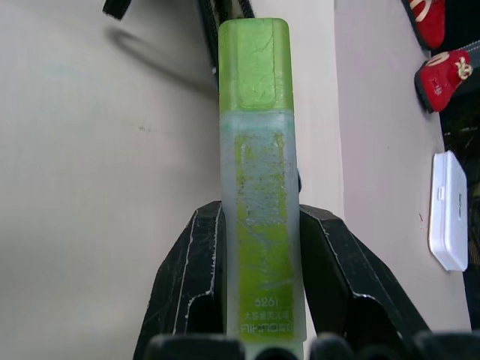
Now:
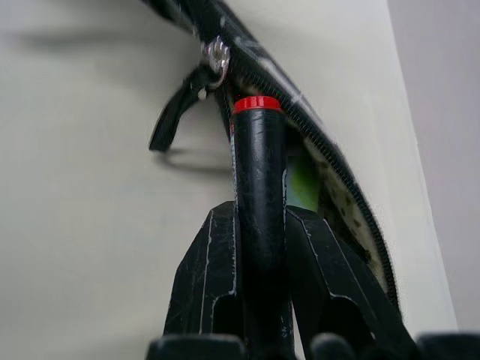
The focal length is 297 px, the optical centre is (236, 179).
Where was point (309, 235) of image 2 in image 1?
on the gripper
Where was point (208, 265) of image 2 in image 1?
on the gripper
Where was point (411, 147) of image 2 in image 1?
[330, 138]
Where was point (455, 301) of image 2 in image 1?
hidden
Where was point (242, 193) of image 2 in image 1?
on the gripper
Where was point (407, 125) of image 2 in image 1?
[330, 119]
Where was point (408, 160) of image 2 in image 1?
[326, 147]
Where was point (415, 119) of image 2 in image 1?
[336, 117]
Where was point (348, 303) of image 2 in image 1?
on the gripper
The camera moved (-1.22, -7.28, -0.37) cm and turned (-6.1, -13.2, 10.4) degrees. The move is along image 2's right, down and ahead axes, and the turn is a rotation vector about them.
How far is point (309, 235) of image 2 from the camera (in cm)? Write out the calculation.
Match in image 1: it moves with the camera, so can't triangulate
Depth by eye ≈ 7.6 cm
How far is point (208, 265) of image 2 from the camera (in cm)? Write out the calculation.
Match in image 1: it moves with the camera, so can't triangulate
Depth by eye ≈ 6.4 cm
